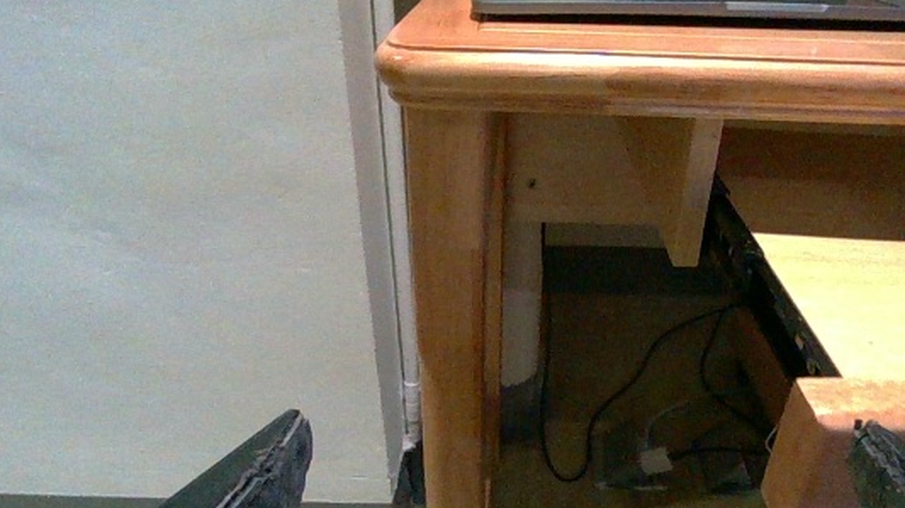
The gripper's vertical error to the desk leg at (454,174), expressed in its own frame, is 4.1 cm down.
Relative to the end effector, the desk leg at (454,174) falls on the left.
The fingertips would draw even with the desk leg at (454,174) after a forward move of 23.3 cm.
